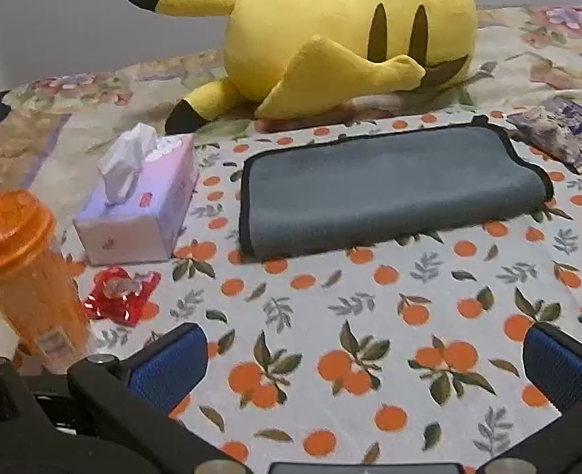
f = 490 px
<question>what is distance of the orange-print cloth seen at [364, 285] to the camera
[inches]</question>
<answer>about 15.9 inches</answer>
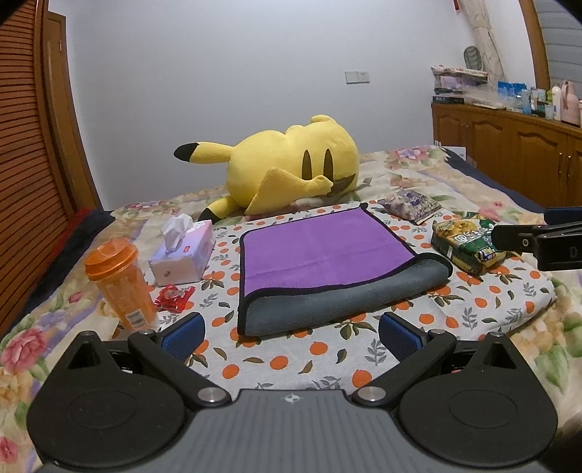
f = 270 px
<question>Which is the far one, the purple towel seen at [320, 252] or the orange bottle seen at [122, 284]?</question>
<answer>the purple towel</answer>
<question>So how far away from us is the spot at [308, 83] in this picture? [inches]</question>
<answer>about 60.4 inches</answer>
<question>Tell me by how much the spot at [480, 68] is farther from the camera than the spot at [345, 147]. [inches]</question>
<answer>about 24.3 inches</answer>
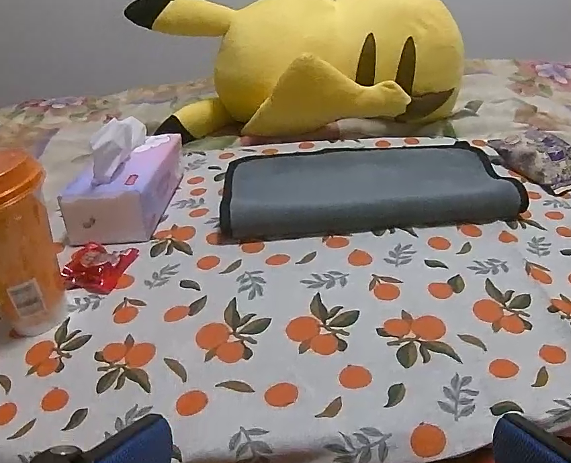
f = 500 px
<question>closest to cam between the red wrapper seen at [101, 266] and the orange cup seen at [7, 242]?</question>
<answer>the orange cup</answer>
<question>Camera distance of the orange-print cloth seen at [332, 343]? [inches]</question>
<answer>about 13.3 inches</answer>
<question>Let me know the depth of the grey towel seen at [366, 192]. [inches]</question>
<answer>about 19.4 inches</answer>
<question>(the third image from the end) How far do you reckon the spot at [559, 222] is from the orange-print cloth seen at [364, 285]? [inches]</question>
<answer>about 8.1 inches</answer>
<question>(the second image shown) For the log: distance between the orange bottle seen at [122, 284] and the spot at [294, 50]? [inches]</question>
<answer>about 69.4 inches</answer>
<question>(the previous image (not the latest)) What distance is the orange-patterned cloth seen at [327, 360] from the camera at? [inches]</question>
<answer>about 11.2 inches</answer>
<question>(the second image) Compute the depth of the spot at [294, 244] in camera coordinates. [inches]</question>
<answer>about 20.6 inches</answer>
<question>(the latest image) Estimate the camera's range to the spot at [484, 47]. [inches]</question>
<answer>about 68.7 inches</answer>
